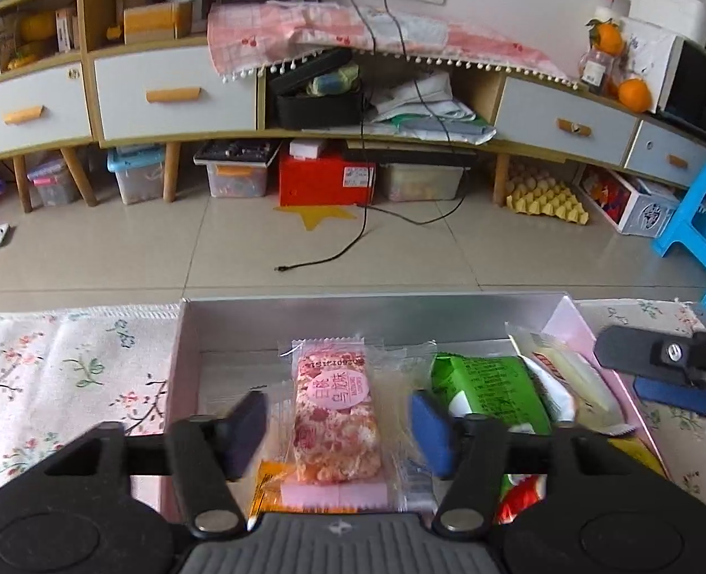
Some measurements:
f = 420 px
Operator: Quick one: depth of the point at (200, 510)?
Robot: 0.060 metres
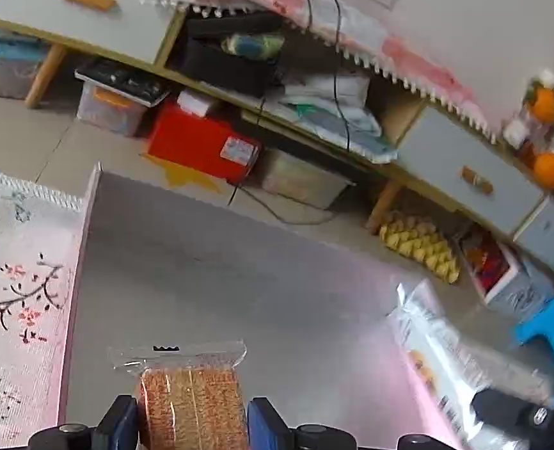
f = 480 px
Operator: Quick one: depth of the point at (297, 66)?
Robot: 1.011 metres
